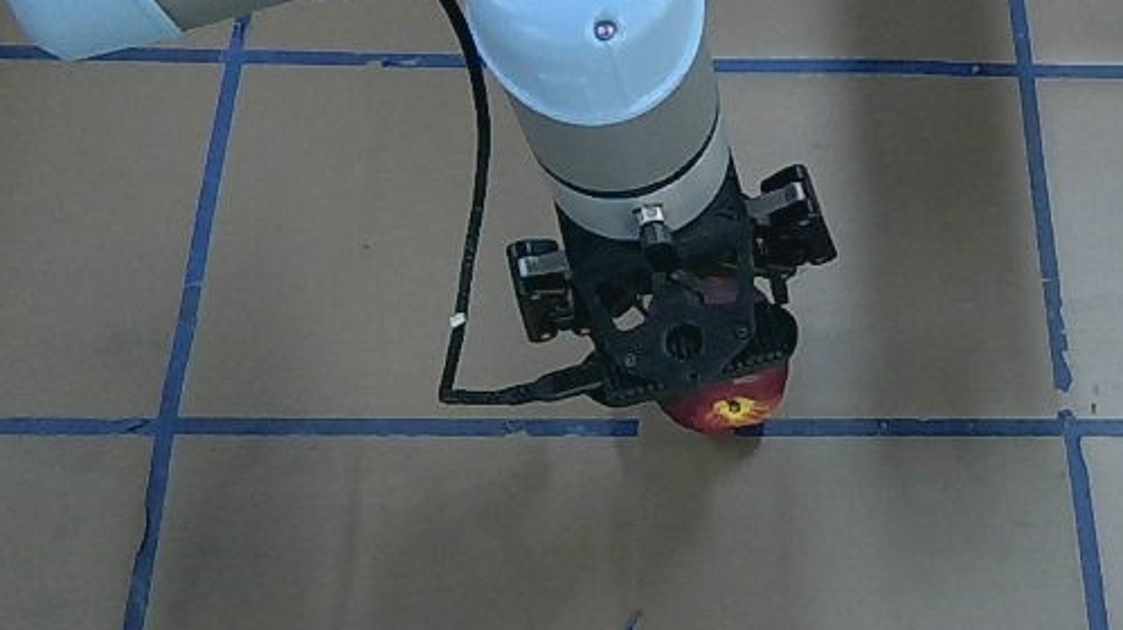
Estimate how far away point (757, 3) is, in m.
0.998
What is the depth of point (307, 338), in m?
0.870
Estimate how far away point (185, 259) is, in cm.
89.5
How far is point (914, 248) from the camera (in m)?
0.912
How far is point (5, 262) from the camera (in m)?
0.883
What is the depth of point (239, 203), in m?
0.911
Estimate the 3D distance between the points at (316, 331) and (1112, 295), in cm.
45.3
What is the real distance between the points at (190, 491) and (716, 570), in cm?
28.0
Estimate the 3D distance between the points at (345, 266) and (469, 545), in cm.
18.4
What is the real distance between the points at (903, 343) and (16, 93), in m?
0.550
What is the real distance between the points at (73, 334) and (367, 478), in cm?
18.9
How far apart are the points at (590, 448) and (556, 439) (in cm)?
1.9
